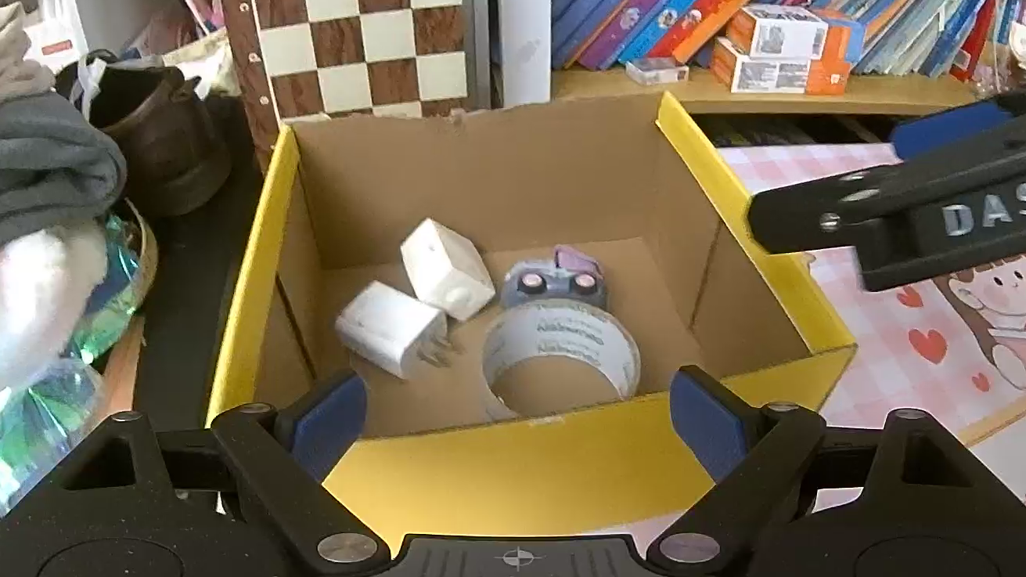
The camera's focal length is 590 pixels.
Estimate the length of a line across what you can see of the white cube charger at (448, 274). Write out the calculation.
Real span ≈ 6.4 cm
Edge pixels: (409, 235), (482, 308)
Span in pixels = √((482 − 409)² + (308 − 235)²) = 103 px
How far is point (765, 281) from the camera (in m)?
0.253
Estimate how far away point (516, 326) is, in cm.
31.5
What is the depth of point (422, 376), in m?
0.326
